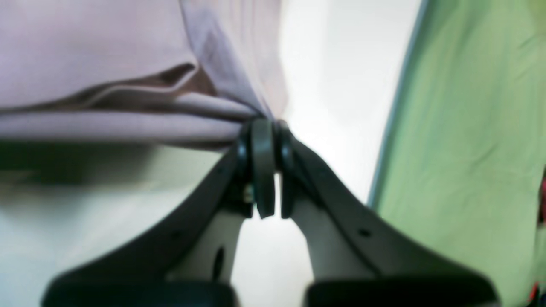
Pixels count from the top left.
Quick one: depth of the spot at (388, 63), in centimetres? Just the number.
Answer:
22.1
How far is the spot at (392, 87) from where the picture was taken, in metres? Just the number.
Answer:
0.227
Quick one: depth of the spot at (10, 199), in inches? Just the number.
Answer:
5.3
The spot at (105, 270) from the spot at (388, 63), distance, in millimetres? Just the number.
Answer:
251
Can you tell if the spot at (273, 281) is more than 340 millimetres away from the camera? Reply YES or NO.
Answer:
NO
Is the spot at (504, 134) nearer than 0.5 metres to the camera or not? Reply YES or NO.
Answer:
YES
